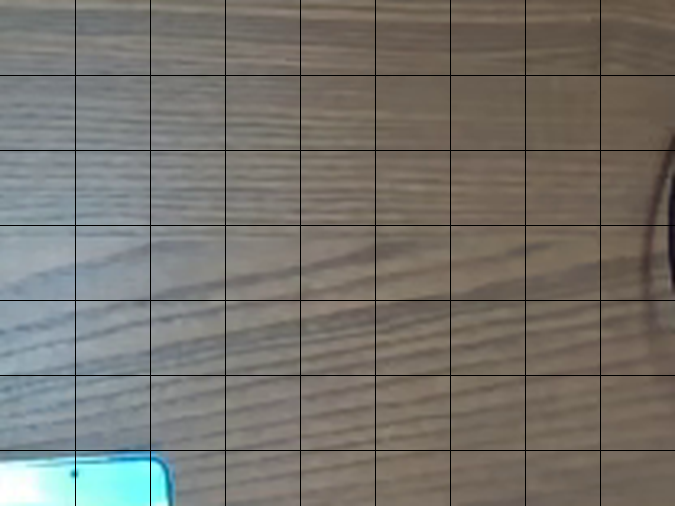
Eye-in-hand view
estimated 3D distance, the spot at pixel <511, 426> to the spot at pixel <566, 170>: 4.6 inches.
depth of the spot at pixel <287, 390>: 17.0 inches.
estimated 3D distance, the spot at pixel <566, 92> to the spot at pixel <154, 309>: 8.7 inches.
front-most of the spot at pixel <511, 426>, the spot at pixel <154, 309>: The spot at pixel <154, 309>.
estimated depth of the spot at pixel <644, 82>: 21.2 inches.
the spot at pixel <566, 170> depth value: 20.1 inches.
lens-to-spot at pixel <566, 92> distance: 20.4 inches.
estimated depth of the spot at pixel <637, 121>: 21.0 inches.
